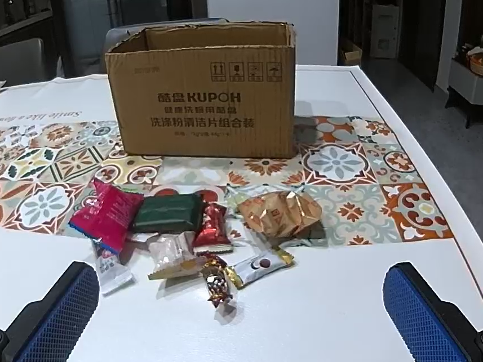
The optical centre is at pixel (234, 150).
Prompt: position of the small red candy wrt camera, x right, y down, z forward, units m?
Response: (-0.026, 0.064, 0.319)

